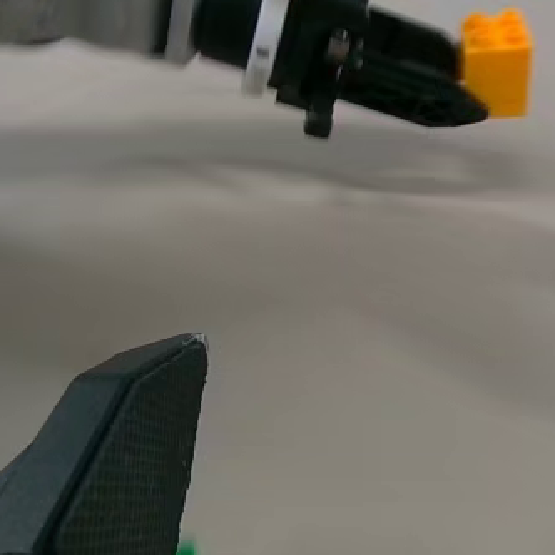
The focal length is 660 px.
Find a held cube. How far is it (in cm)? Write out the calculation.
Position in the image: (493, 62)
Edges: (495, 14), (495, 117)
Size in the image = 117 - 14 = 103 px
Physical size ≈ 5.4 cm
Distance from the camera = focal length * physical size / size in the image = 660 * 5.4 / 103 = 34.6 cm
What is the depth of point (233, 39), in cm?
30.1
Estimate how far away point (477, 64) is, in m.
0.332
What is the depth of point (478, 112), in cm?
33.7
